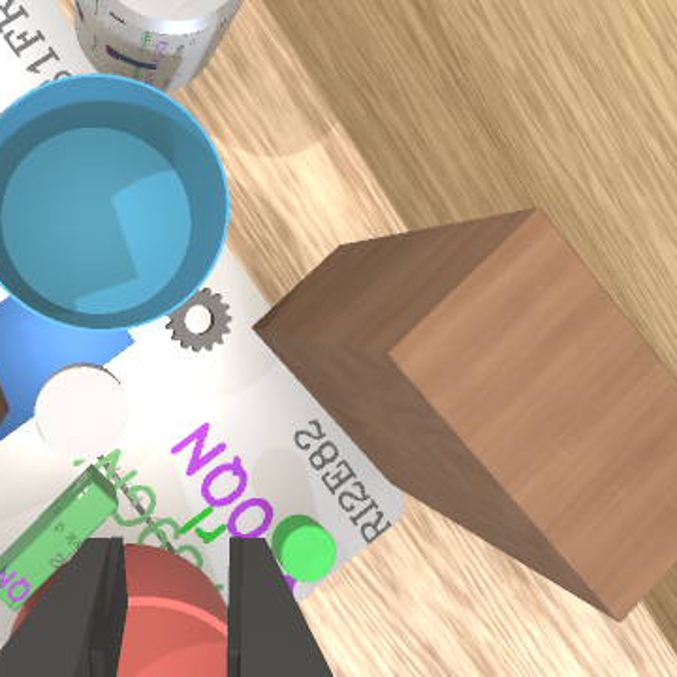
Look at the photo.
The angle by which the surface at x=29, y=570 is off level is 0°.
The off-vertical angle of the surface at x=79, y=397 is 90°.
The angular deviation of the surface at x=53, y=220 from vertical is 90°.
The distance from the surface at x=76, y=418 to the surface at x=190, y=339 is 0.071 meters.
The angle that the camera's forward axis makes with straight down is 18°.
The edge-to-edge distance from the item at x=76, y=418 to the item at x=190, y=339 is 0.035 meters.
